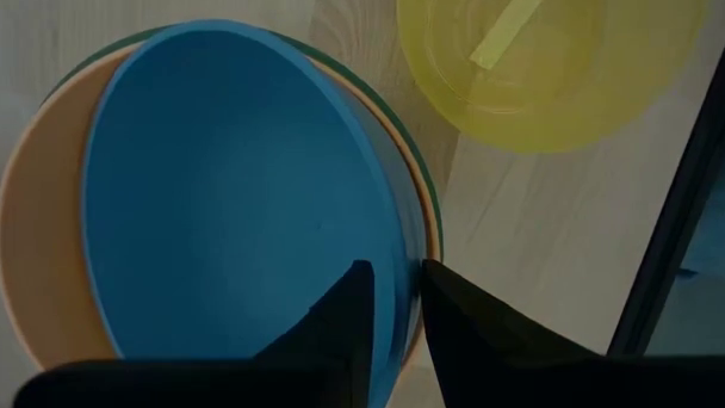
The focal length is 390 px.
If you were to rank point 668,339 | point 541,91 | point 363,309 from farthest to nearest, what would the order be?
point 668,339 → point 541,91 → point 363,309

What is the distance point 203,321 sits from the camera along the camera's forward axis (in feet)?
0.519

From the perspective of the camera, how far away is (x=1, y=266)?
14.3 cm

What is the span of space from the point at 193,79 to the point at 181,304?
8.9 centimetres

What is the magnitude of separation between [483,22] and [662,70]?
92 mm

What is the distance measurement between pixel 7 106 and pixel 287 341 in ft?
0.796

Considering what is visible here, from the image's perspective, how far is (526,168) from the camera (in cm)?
20.3

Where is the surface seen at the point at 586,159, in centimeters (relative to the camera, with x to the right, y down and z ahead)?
(11.7, -2.3, 20.0)

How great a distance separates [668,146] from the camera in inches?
7.74

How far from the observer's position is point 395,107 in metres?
0.199

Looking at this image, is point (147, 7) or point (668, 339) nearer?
point (147, 7)

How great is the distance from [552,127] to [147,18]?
212 millimetres

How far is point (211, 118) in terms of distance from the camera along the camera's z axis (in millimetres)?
144

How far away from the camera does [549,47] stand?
187 mm

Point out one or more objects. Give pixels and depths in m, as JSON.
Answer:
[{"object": "orange bowl", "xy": [35, 240], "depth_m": 0.152}, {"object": "blue bowl", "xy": [230, 180], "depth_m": 0.155}]

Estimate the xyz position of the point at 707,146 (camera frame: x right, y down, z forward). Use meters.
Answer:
(0.176, -0.029, 0.194)

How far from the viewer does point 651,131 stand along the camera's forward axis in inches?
7.70

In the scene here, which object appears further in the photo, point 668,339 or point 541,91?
point 668,339
